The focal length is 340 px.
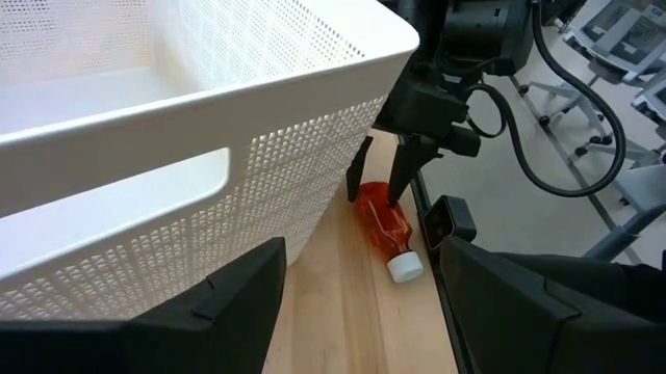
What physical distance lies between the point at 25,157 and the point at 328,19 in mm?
162

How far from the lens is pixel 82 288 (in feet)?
0.358

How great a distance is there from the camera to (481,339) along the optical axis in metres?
0.084

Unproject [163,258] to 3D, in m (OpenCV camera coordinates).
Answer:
(-0.065, 0.026, 0.127)

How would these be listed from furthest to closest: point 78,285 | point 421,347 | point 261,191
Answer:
point 421,347 > point 261,191 > point 78,285

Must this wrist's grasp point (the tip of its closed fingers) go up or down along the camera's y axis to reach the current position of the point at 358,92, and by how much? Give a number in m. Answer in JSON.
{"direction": "up", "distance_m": 0.059}

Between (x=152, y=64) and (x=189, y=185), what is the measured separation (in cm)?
18.9

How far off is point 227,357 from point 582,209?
222.5 centimetres

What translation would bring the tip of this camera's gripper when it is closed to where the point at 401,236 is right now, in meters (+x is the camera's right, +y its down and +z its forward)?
(0.054, 0.027, 0.224)

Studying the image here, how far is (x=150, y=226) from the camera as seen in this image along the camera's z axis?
0.110 meters

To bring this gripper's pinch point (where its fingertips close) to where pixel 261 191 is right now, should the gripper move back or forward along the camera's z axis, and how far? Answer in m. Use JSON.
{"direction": "forward", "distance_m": 0.034}

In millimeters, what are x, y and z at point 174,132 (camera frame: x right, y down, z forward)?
(-44, -16, 91)

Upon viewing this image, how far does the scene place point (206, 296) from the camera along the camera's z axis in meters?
0.066

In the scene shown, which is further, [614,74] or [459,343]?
[614,74]

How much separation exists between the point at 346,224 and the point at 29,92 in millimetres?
351

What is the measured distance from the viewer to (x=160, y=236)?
117 mm

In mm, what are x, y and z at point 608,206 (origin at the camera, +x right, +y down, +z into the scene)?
(1551, 93, 1898)

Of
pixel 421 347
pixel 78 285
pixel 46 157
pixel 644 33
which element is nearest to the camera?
pixel 46 157

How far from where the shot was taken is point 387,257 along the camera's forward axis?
13.34 inches

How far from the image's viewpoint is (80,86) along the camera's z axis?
14.33 inches

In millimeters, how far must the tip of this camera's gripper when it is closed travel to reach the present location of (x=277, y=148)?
51

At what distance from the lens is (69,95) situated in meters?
0.354

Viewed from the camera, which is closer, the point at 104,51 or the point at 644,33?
the point at 104,51

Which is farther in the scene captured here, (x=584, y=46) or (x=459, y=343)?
(x=584, y=46)

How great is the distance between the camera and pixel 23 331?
3.4 cm

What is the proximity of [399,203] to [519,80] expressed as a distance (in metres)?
2.771

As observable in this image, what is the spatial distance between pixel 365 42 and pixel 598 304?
0.506 ft
